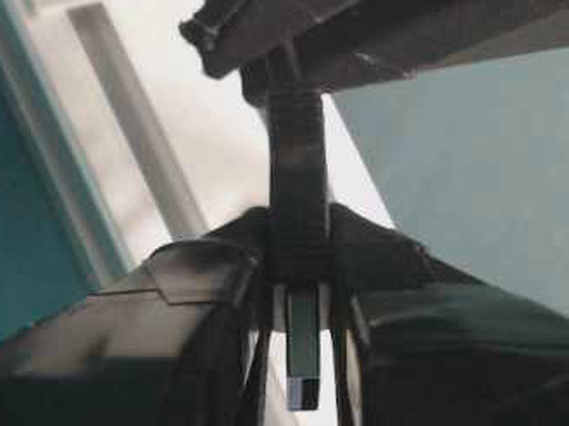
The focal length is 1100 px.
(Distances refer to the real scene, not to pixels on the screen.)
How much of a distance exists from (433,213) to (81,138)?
0.310 feet

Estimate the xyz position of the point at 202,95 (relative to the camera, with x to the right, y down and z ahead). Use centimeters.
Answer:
(-1.6, -2.4, 22.1)

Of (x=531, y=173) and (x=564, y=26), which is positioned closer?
(x=564, y=26)

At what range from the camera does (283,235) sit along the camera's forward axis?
0.15 meters

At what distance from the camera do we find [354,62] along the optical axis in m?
0.15

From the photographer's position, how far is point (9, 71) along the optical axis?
22.3 centimetres

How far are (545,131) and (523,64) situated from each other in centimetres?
1.9

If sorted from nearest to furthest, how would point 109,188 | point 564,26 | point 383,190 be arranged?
point 564,26 → point 109,188 → point 383,190

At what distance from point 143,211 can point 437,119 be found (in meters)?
0.09

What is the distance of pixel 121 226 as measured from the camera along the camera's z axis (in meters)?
0.21

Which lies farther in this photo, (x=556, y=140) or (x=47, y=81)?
(x=556, y=140)

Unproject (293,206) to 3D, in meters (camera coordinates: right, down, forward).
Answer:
(0.001, -0.001, 0.152)

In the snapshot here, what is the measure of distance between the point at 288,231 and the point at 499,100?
144 millimetres

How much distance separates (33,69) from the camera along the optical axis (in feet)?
0.69

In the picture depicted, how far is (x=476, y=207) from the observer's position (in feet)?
0.89

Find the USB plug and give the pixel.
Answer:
[302, 366]

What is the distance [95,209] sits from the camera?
8.34 inches

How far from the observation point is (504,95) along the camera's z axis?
0.28 meters
